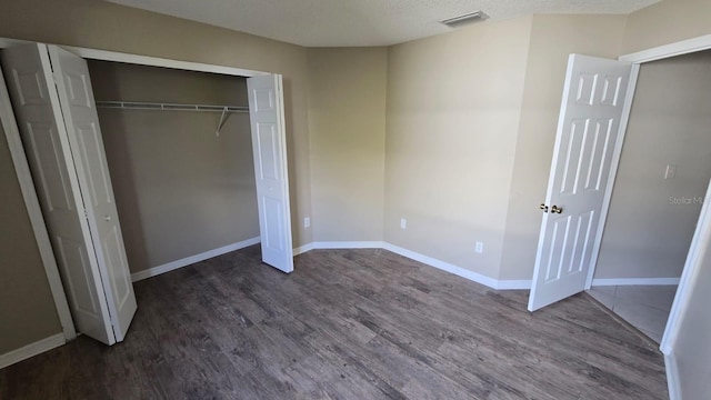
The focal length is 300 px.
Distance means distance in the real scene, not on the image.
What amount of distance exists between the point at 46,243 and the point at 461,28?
3740mm

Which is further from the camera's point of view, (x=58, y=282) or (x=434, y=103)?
(x=434, y=103)

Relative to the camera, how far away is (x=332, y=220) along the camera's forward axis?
154 inches

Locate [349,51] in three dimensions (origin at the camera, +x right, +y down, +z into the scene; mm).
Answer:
(-70, -1703, 3436)

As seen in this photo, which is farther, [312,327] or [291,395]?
[312,327]

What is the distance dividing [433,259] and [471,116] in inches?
64.7

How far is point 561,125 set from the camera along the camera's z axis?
2.28 metres

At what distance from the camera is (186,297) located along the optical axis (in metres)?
2.86

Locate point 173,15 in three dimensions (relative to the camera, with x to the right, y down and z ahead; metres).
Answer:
(-1.48, -1.51, 2.44)

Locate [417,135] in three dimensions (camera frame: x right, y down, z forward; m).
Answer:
(0.69, -0.73, 3.37)

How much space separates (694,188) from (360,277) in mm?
3270

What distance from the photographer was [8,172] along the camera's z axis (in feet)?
6.27

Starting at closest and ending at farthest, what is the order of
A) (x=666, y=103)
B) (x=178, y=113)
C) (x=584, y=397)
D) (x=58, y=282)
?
(x=584, y=397) → (x=58, y=282) → (x=666, y=103) → (x=178, y=113)

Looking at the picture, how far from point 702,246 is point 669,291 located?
4.88 ft

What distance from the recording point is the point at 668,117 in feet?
8.59

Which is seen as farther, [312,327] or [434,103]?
[434,103]

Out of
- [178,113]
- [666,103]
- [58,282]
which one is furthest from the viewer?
[178,113]

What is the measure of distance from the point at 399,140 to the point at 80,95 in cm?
282

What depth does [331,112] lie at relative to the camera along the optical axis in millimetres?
3592

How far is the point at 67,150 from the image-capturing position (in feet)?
6.10

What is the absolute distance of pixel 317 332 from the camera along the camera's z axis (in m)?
2.40

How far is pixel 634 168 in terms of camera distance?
2742mm

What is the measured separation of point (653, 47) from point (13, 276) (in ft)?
15.8
